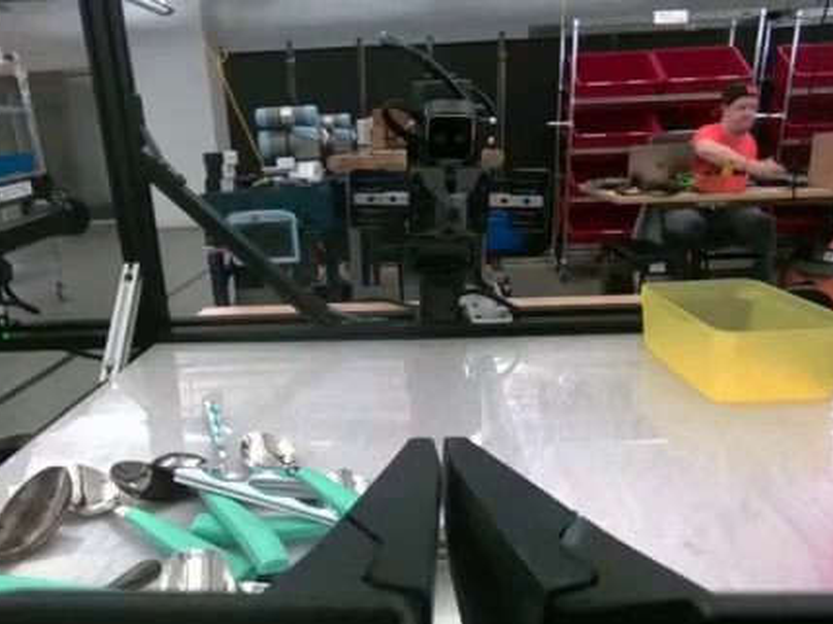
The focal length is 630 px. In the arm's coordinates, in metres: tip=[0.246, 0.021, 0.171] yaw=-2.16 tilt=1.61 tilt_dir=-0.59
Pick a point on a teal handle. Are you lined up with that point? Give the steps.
Teal handle: pixel (245, 525)
Where the gripper would land if lowered straight down: below the image
Gap right in the image ≈ -0.094 m
Gap up in the image ≈ 0.218 m
Image right, in the arm's axes = (cos(yaw), sin(yaw)) = (cos(-2.16), sin(-2.16)) = (-0.556, -0.831)
Image up, in the arm's axes = (-sin(yaw), cos(yaw)) = (0.831, -0.556)
Move = gap right × image right + gap up × image up = -0.094 × (-0.556, -0.831) + 0.218 × (0.831, -0.556) = (0.233, -0.043) m
Target = tip + move = (0.246, 0.021) + (0.233, -0.043) = (0.479, -0.022) m
Distance to move = √(0.233² + (-0.043)²) = 0.237 m
Lined up (within 0.02 m)? 0.237 ≥ 0.02, so no
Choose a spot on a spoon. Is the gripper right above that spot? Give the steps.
Spoon: pixel (30, 518)
Where the gripper would land if lowered straight down: below the image
Gap right in the image ≈ -0.237 m
Gap up in the image ≈ 0.242 m
Image right, in the arm's axes = (cos(yaw), sin(yaw)) = (cos(-2.16), sin(-2.16)) = (-0.556, -0.831)
Image up, in the arm's axes = (-sin(yaw), cos(yaw)) = (0.831, -0.556)
Move = gap right × image right + gap up × image up = -0.237 × (-0.556, -0.831) + 0.242 × (0.831, -0.556) = (0.333, 0.062) m
Target = tip + move = (0.246, 0.021) + (0.333, 0.062) = (0.579, 0.083) m
Distance to move = √(0.333² + 0.062²) = 0.339 m
Lined up (within 0.02 m)? 0.339 ≥ 0.02, so no
